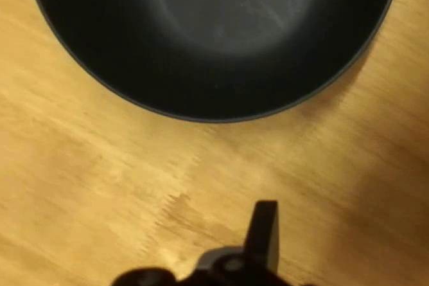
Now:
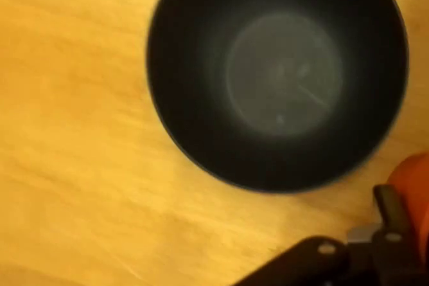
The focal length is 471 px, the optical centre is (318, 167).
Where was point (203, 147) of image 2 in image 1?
[89, 30]
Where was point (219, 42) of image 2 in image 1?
out of view
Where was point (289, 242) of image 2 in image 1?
[197, 193]
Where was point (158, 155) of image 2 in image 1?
[49, 41]
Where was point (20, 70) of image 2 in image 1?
out of view
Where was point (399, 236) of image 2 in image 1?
on the gripper
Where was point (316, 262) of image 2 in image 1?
on the gripper
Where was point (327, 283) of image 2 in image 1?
on the gripper
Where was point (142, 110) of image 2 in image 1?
out of view
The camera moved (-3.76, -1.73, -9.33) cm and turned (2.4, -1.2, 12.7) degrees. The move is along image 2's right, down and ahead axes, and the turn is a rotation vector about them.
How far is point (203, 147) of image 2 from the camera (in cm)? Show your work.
In image 1: (89, 30)
Lens distortion: small
Corrected for the turn = (89, 30) rotated by (-2.4, 1.2, -12.7) degrees = (81, 104)
Disparity in x = 81 - 203 = -122 px
Pixels from centre = 81 - 318 = -237 px
Depth = (focal length * move right - pixels from centre * move ahead) / disparity = (471 * (-3.76) - (-237) * (-9.33)) / (-122) = (-1770.96 - 2211.21) / (-122) = -3982.17 / (-122) = 32.6 cm
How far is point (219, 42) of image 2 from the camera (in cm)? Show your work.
In image 1: out of view, so can't triangulate
Depth by eye: about 36.8 cm
